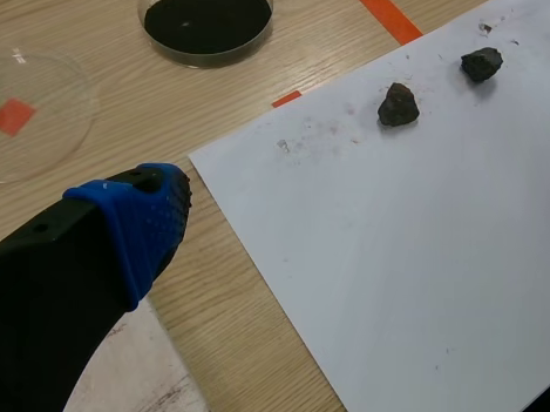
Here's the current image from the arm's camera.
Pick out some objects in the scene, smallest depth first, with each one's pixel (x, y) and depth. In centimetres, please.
- black rock: [399, 107], 27.3 cm
- black rock: [481, 65], 29.3 cm

